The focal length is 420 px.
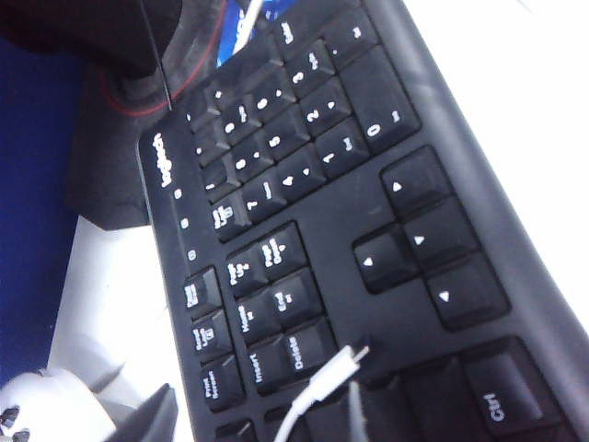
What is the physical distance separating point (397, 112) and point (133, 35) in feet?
0.597

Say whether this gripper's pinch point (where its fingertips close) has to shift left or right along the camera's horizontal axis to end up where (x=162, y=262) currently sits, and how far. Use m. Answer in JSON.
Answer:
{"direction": "left", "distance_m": 0.056}

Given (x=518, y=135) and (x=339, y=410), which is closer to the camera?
(x=339, y=410)

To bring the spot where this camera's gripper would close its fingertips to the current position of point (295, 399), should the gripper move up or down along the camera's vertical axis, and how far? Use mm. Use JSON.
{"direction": "down", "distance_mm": 22}

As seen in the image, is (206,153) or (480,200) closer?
(480,200)

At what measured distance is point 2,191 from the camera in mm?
256

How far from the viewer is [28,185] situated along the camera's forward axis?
0.894 feet

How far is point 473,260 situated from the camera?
0.390 ft

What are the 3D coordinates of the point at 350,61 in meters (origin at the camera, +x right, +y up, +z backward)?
(0.017, 0.058, -0.151)

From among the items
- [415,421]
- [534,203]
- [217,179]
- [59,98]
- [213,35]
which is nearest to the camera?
[415,421]

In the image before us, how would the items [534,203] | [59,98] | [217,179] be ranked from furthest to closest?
1. [59,98]
2. [217,179]
3. [534,203]

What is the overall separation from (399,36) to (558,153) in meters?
0.069

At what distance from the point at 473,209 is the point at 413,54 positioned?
0.057 m

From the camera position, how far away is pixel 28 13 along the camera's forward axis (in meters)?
0.207

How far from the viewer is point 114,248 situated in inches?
10.81

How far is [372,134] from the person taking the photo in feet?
0.463

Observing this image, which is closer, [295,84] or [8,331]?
[295,84]

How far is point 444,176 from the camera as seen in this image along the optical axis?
0.421ft

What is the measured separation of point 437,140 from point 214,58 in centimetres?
15.3

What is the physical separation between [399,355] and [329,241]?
44 millimetres

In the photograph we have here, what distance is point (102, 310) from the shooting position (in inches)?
10.68

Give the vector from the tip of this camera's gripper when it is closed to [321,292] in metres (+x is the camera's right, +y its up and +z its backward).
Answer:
(0.016, 0.014, -0.048)

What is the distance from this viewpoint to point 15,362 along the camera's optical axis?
0.917 feet

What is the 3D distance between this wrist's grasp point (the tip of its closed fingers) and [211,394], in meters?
0.077

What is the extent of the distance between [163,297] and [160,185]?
2.85 inches

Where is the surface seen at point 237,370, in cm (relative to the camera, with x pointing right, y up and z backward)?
(-2.4, -5.6, -15.6)

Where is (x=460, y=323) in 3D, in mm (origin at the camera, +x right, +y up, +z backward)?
(45, -29, -118)
